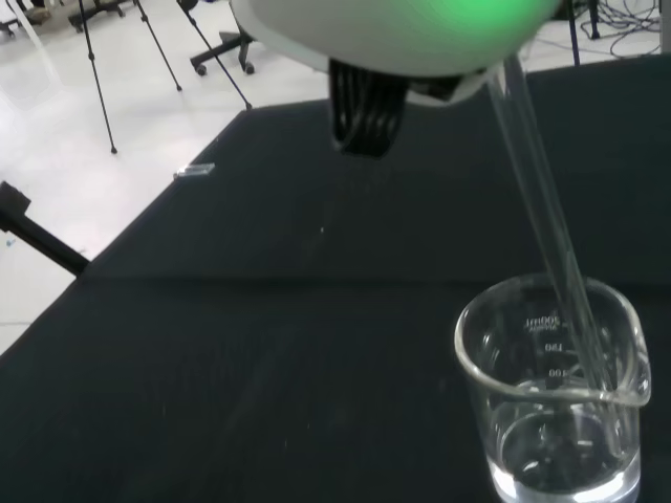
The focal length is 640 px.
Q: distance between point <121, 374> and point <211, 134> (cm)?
approx. 243.3 centimetres
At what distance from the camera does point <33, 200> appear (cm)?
approx. 274.7 centimetres
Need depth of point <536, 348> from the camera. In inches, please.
approx. 11.4 inches
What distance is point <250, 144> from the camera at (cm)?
approx. 72.7 centimetres
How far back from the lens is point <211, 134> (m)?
approx. 2.778 metres
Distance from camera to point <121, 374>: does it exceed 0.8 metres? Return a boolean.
false
